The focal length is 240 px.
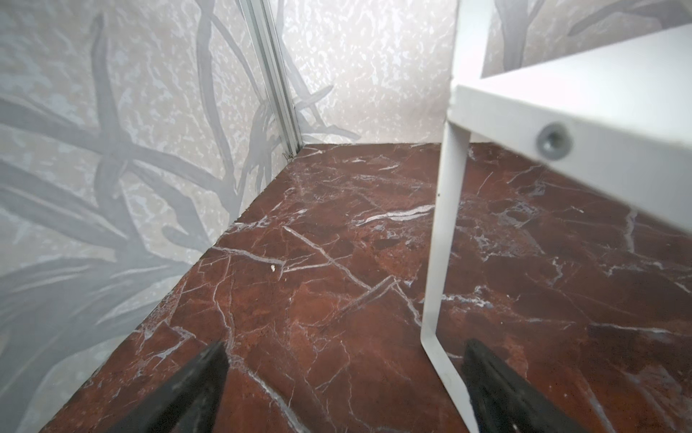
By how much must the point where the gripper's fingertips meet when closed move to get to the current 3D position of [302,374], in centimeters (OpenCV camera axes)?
(-3.0, 5.6, 8.0)

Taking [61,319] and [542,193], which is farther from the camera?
[542,193]

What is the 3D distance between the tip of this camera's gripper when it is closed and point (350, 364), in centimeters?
9.5

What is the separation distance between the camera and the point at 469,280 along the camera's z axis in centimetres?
21.1

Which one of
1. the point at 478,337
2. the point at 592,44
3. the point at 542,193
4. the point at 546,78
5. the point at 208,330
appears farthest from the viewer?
the point at 592,44

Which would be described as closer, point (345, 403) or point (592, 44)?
point (345, 403)

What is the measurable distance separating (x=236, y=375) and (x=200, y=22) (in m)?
0.405

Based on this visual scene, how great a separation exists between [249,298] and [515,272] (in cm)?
24.0

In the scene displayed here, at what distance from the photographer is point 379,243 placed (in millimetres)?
260

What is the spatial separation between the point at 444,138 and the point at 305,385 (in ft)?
0.562

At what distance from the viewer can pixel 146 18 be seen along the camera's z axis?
0.272 meters

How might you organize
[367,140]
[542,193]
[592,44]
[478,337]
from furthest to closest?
[367,140] → [592,44] → [542,193] → [478,337]

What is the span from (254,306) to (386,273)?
0.412ft

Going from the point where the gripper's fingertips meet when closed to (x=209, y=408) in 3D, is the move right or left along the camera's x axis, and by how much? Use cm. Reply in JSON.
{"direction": "left", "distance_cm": 4.6}

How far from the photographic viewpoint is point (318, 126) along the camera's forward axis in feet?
1.664

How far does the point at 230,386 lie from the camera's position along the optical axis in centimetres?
17.6

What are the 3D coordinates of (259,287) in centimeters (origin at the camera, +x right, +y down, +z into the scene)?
(-8.4, 6.6, 24.0)

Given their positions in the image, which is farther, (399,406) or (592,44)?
(592,44)

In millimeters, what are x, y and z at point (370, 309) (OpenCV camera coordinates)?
(22, 74, 205)

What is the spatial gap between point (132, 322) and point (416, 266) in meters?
0.325

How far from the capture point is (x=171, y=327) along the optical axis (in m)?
0.220

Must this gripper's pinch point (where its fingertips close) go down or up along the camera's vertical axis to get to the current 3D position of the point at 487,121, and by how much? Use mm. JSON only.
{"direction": "up", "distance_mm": 77}

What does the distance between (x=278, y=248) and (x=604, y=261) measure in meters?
0.305

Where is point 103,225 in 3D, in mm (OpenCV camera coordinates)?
(-250, 10, 251)

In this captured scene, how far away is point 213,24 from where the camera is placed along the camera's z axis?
351 mm

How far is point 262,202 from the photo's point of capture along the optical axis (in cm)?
35.5

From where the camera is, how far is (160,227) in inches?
11.91
